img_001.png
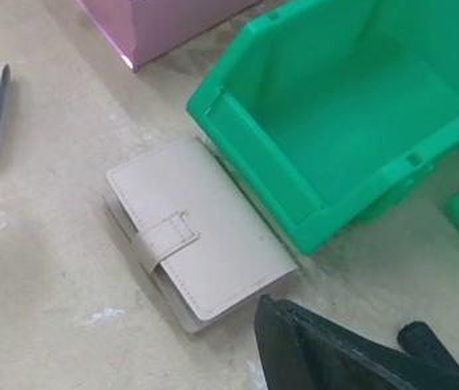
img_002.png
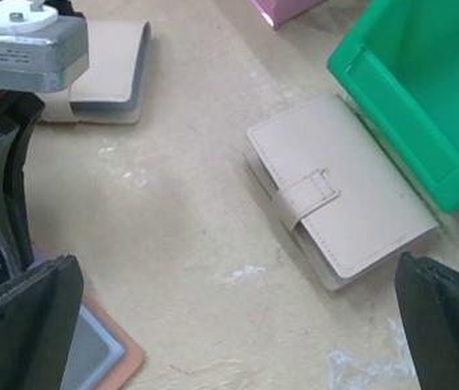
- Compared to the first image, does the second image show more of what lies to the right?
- no
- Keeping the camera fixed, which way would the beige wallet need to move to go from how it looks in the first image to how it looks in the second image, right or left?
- right
